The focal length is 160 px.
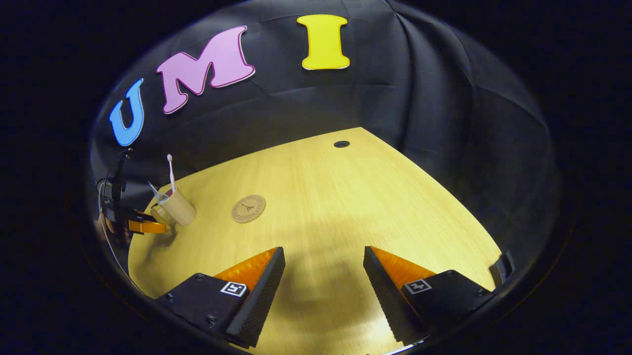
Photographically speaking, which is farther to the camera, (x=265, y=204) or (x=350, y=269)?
(x=265, y=204)

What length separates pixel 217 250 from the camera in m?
0.250

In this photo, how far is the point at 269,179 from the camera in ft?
1.395

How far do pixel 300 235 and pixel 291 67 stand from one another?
0.532 meters

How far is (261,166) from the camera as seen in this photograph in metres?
0.493

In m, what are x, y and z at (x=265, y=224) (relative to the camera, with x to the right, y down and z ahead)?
(-0.103, 0.095, 0.295)

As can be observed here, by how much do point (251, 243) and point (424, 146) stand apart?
0.650m

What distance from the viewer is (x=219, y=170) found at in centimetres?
54.8

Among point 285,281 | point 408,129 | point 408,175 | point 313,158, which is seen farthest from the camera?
point 408,129

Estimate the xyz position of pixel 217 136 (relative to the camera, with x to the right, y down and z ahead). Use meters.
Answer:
(-0.379, -0.196, 0.494)

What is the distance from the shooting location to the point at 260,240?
10.32 inches

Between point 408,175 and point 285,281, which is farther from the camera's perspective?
point 408,175

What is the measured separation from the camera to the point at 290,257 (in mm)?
225

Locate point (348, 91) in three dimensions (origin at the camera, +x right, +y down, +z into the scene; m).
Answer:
(0.113, -0.369, 0.478)

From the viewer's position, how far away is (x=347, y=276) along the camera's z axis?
182 millimetres

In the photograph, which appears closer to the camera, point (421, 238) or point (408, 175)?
point (421, 238)

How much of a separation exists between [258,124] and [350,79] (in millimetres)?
379

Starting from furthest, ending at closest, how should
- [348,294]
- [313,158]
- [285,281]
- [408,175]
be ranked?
[313,158], [408,175], [285,281], [348,294]

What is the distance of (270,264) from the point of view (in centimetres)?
10.8

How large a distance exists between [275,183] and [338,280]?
30.5 cm

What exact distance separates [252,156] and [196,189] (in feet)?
0.885

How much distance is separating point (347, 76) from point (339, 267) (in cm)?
60.7

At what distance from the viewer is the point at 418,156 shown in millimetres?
528
